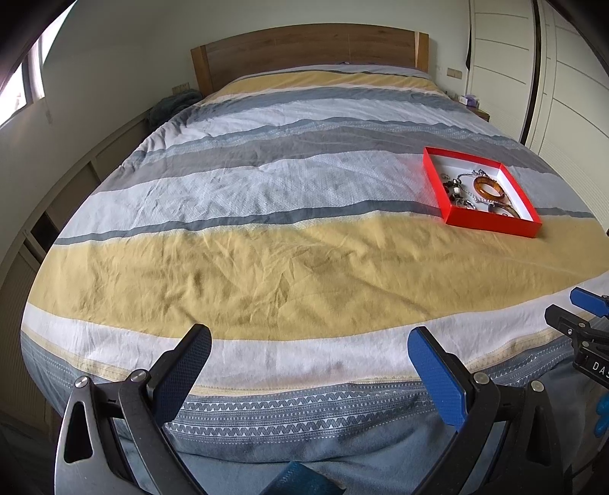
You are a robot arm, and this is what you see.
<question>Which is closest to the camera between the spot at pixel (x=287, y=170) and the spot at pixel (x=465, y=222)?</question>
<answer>spot at pixel (x=465, y=222)</answer>
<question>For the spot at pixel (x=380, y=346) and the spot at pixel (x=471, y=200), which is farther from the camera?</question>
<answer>spot at pixel (x=471, y=200)</answer>
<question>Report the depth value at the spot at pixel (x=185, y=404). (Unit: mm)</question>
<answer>163</answer>
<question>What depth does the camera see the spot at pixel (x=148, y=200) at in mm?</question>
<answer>406</answer>
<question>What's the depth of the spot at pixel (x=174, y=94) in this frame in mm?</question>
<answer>1388</answer>
